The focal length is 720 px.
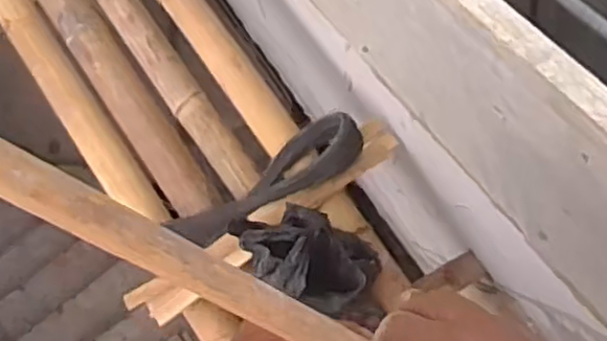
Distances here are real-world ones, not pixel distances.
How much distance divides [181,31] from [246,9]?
82.2 cm

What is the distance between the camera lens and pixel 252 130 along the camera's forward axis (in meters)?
1.32

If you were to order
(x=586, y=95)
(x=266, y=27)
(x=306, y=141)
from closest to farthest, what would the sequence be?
(x=586, y=95) < (x=306, y=141) < (x=266, y=27)

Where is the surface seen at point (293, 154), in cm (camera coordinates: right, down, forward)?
(-1.9, -2.8, 123.3)

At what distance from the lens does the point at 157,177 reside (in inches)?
52.38

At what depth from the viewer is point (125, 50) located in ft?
4.41

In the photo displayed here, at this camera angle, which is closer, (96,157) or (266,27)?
(96,157)

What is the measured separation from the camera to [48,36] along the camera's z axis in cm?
135.8

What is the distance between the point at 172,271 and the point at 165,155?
1080 millimetres

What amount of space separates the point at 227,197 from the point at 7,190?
1090 mm

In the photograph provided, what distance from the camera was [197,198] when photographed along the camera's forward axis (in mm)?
1309

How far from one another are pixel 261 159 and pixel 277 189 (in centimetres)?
10.8

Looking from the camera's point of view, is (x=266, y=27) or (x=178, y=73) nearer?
(x=178, y=73)

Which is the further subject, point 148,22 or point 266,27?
point 266,27

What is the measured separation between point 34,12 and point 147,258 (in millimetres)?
1255

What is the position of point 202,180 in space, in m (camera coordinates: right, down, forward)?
(-0.186, 0.018, 1.306)

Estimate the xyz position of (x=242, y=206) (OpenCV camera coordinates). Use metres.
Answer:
(-0.108, 0.063, 1.245)

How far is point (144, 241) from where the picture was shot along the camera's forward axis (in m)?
0.26

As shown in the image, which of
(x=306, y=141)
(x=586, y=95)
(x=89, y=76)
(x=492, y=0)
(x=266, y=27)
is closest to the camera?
(x=586, y=95)

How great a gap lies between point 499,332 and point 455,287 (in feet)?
3.47

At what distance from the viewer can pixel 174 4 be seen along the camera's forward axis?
4.349ft

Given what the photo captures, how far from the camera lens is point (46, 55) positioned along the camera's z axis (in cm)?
133.5

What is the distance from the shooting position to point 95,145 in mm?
1346
